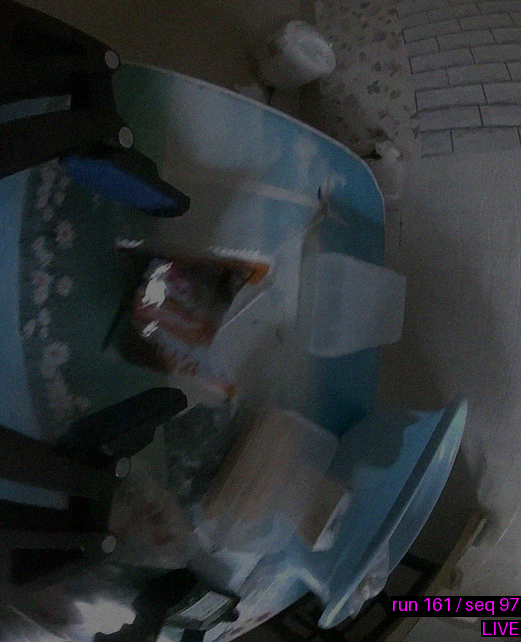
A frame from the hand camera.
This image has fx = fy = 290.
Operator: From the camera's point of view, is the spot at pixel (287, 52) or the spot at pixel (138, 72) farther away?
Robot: the spot at pixel (287, 52)
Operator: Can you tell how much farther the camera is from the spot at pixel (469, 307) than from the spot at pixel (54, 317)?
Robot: 43.6 cm
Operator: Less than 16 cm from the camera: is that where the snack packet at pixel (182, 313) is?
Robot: yes
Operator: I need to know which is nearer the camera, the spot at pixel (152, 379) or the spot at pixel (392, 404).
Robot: the spot at pixel (152, 379)
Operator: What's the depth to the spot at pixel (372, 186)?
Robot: 23.3 cm
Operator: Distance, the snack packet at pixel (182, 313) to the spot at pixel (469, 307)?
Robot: 65.1 cm
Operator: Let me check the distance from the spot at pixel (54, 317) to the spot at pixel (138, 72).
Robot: 11.9 cm
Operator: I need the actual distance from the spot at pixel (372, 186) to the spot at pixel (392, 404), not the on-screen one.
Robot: 62.1 cm
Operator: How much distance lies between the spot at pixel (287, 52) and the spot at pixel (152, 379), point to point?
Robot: 91.4 cm
